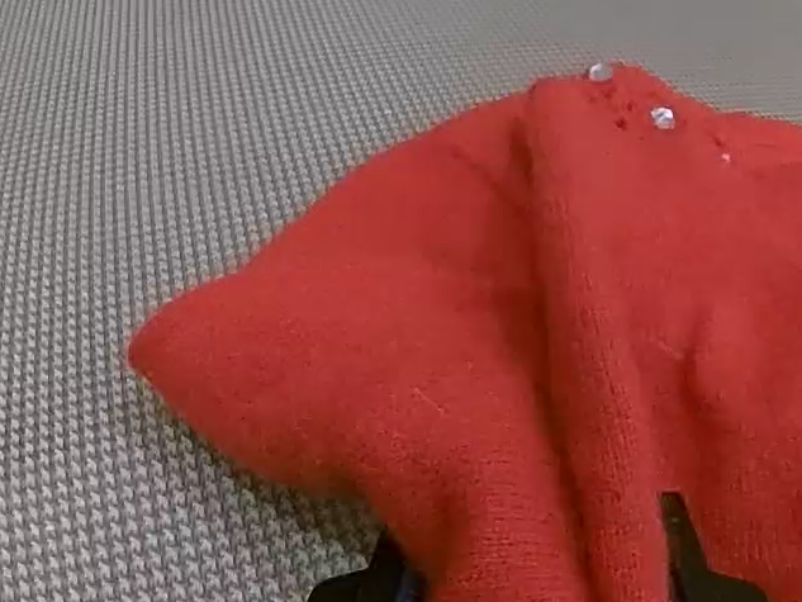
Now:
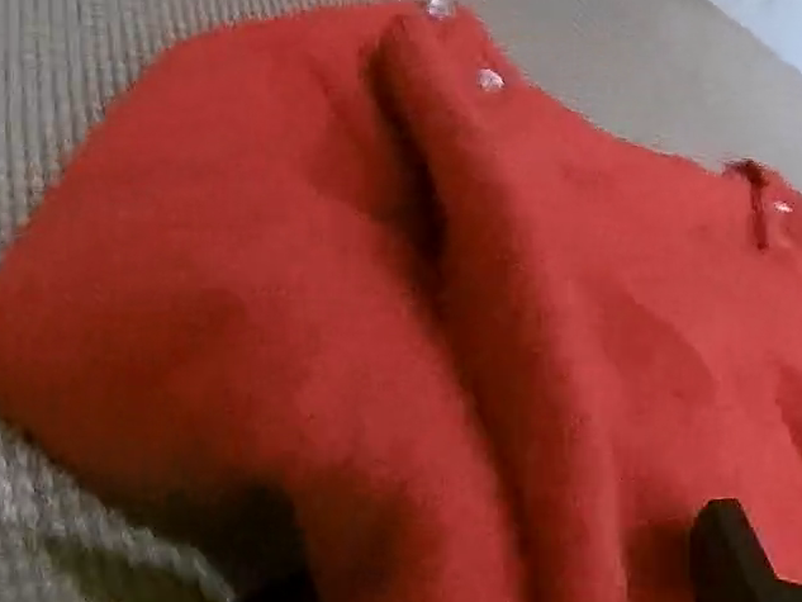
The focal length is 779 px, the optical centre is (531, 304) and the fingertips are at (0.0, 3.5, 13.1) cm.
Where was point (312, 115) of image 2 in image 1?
[452, 196]
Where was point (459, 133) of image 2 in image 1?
[549, 184]
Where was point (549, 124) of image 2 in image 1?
[730, 141]
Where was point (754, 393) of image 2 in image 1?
out of view
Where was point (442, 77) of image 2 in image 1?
[554, 137]
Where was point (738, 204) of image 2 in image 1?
out of view
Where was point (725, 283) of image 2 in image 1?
out of view
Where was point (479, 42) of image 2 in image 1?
[649, 89]
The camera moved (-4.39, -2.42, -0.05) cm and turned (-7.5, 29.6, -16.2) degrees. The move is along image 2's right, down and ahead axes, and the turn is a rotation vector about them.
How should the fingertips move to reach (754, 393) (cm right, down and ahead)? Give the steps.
Match in image 1: out of view, so can't triangulate
Estimated depth: about 20.1 cm
Right of the camera: about 5.9 cm
Down from the camera: about 2.4 cm
From the fingertips = (right, down, depth) - fingertips = (5.9, 2.4, 20.1) - (0.0, 3.5, 13.1) = (5.9, -1.1, 7.0) cm
If I closed now, would that point be between the fingertips? no
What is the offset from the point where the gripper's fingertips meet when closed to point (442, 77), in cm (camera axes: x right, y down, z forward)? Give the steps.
Match in image 1: (554, 137)
Lens distortion: small
With the camera's turn undone = (554, 137) rotated by (7.5, -29.6, 16.2) degrees = (190, -48)
Parallax in x = 190 - 442 = -252 px
Pixels from centre = 190 - 531 = -341 px
Depth = (focal length * move right - pixels from centre * move ahead) / parallax = (779 * (-4.39) - (-341) * (-0.05)) / (-252) = (-3419.81 - 17.05) / (-252) = -3436.86 / (-252) = 13.6 cm
Right of the camera = (x - centre x) * depth / focal length = (442 - 531) * 13.6 / 779 = -1.6 cm
Down from the camera = (y - centre y) * depth / focal length = (77 - 304) * 13.6 / 779 = -4.0 cm
From the fingertips = (right, down, depth) - fingertips = (-1.6, -4.0, 13.6) - (0.0, 3.5, 13.1) = (-1.6, -7.5, 0.5) cm
If I closed now, would that point be between the fingertips? no
